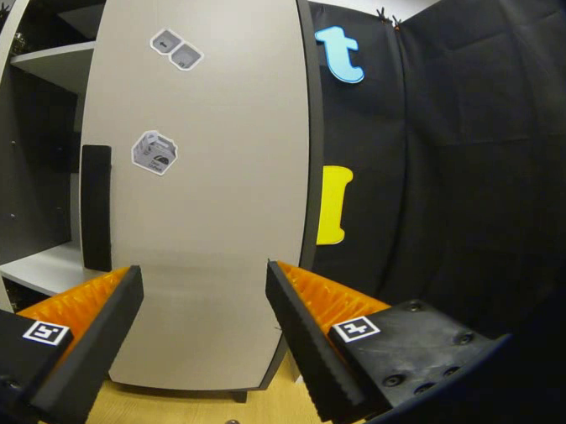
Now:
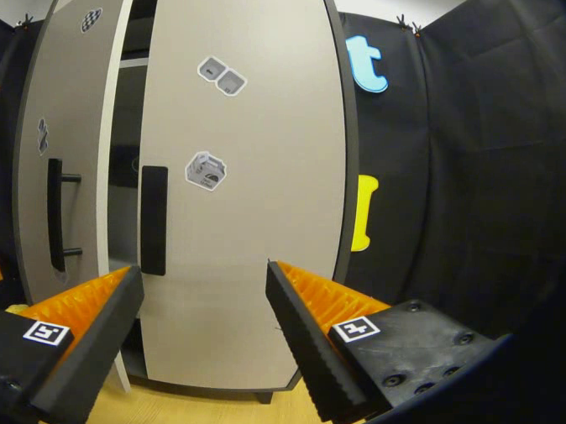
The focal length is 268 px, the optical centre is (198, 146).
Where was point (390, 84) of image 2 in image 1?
[366, 75]
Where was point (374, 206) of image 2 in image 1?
[349, 199]
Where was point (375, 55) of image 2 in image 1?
[352, 46]
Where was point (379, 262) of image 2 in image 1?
[354, 257]
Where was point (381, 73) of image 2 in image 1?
[357, 64]
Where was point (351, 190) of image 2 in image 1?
[315, 176]
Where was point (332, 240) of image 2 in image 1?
[296, 231]
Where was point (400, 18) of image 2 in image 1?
[380, 11]
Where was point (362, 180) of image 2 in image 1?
[333, 169]
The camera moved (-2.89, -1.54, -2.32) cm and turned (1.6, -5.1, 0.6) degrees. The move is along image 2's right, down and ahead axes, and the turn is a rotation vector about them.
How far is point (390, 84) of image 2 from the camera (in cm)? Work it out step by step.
Match in image 1: (366, 75)
Lens distortion: too large to triangulate
Estimated depth: about 86.0 cm
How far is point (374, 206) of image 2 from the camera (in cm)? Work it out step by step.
Match in image 1: (349, 199)
Lens distortion: too large to triangulate
Estimated depth: about 80.7 cm
